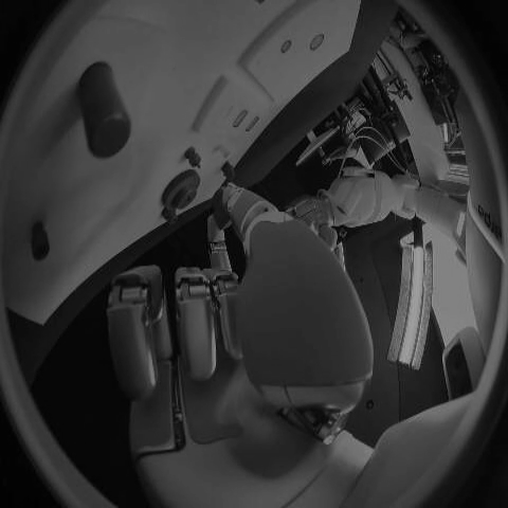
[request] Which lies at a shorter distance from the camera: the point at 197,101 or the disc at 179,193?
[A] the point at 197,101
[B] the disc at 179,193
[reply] [A] the point at 197,101
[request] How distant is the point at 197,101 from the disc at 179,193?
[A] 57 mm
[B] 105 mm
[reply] [B] 105 mm
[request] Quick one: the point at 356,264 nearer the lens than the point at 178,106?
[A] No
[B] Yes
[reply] [A] No
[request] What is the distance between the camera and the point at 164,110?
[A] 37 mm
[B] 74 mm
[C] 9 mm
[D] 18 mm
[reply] [B] 74 mm
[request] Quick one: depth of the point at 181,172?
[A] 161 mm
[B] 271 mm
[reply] [A] 161 mm
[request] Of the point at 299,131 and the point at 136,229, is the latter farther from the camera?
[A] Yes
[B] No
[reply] [B] No
